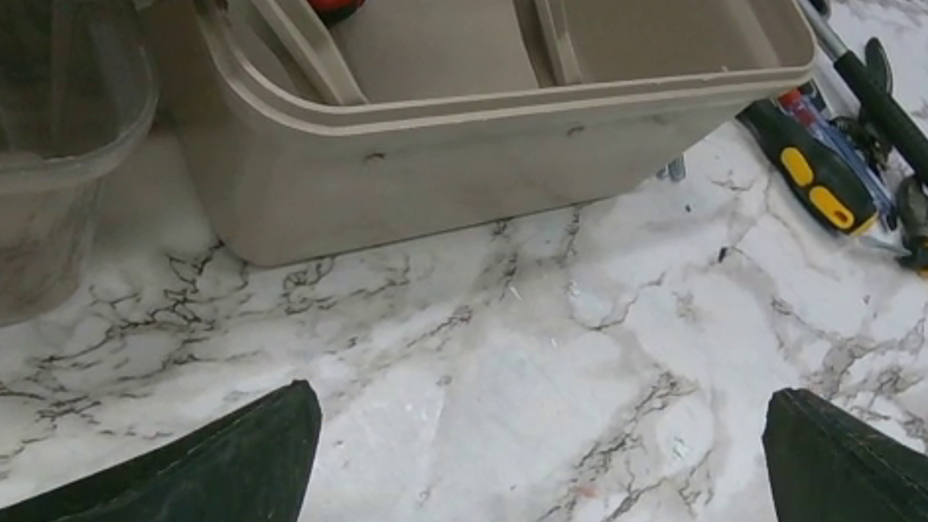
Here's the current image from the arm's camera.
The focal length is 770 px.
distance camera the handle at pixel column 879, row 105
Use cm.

47.5 cm

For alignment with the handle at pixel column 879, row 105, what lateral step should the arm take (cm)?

19.4 cm to the right

